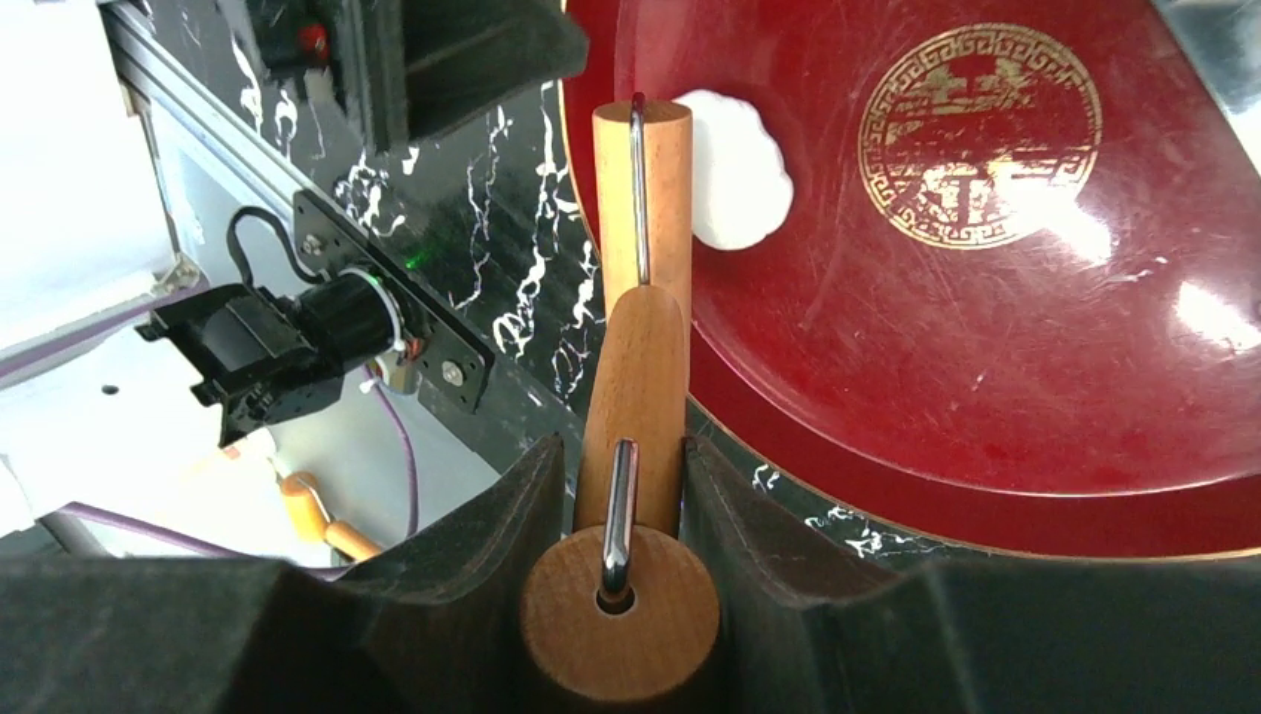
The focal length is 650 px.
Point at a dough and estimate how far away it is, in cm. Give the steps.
Position in the image: (742, 185)
Edge pixels: (728, 97), (748, 246)
Size in pixels = sqrt((748 - 728)^2 + (246 - 97)^2) = 150 px
Real size ≈ 5.4 cm
Distance from the camera = focal length * real size / size in pixels = 650 * 5.4 / 150 = 23.4 cm
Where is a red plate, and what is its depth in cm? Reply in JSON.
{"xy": [979, 341], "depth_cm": 23.5}
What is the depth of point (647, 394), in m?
0.146
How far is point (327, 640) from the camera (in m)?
0.034
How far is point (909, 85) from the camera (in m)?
0.207
